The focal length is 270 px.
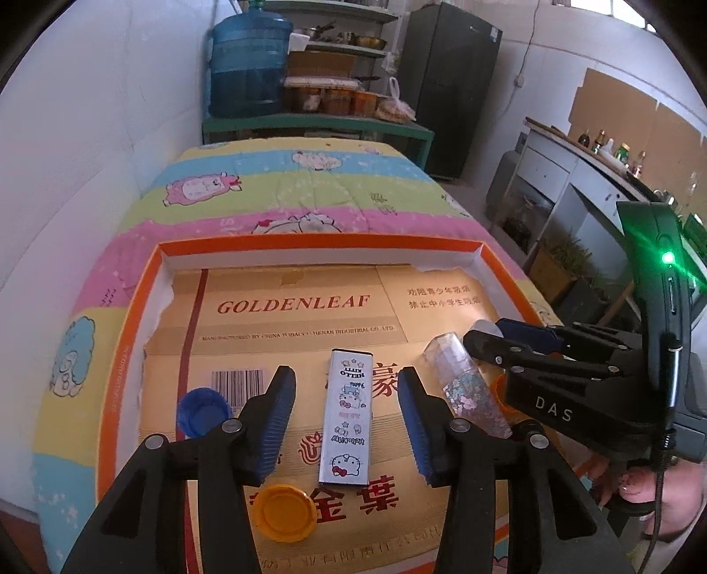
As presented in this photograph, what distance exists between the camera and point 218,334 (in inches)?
6.61

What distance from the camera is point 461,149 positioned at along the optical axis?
1.813m

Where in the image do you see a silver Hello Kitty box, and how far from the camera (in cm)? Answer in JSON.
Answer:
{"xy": [347, 420], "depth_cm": 13.3}

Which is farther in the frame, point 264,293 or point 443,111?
point 443,111

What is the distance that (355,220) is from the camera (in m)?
0.294

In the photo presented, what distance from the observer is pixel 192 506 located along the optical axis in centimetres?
9.4

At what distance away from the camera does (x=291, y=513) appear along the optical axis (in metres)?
0.099

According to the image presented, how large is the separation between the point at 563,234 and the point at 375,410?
1.447m

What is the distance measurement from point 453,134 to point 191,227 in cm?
212.3

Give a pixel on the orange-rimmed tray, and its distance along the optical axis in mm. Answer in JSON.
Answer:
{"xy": [309, 241], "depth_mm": 212}

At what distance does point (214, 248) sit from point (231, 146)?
16.33 inches

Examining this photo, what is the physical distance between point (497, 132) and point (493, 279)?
2168 mm

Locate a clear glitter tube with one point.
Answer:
[464, 384]

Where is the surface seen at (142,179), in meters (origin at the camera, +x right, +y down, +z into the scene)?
(-0.331, -0.199, 0.313)

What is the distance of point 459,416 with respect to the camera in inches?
5.86

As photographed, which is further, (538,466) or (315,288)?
(315,288)

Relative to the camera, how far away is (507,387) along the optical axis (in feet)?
0.364

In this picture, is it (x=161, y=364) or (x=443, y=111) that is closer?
(x=161, y=364)

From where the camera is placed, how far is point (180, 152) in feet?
1.575

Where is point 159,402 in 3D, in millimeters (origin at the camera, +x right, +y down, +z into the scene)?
(-112, 60, 126)
